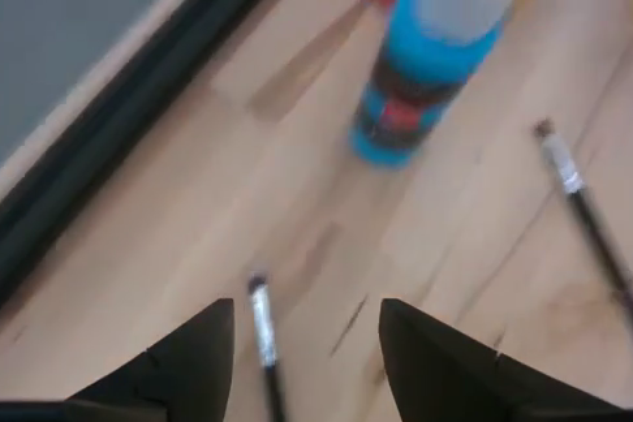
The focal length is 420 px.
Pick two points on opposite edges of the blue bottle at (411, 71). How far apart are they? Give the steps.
Actual size ≈ 2.9 cm
Edges: (376, 59), (460, 88)
Apparent size = sqrt((460 - 376)^2 + (88 - 59)^2) = 89 px
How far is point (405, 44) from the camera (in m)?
0.130
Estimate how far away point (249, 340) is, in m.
0.169
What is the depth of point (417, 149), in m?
0.194
